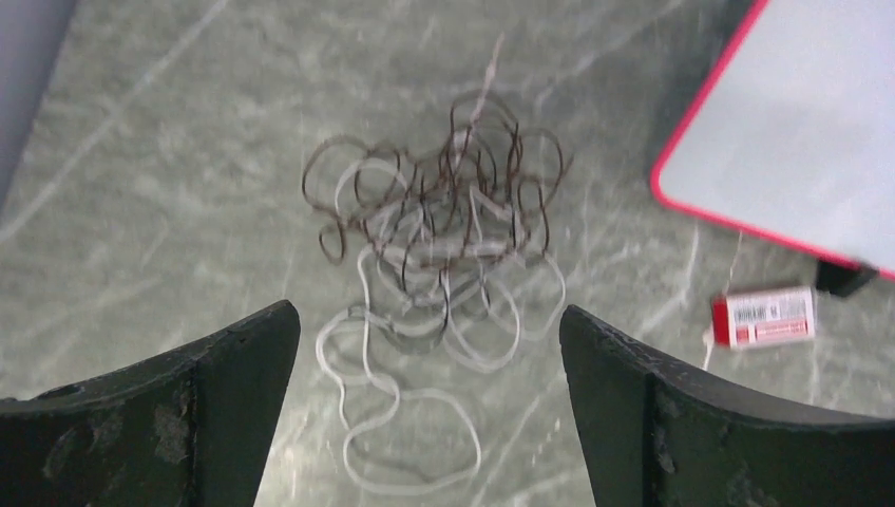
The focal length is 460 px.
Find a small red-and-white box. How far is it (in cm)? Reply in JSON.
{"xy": [768, 317], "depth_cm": 33.2}
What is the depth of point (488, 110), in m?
0.330
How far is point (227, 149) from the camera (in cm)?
31.1
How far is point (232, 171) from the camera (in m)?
0.311
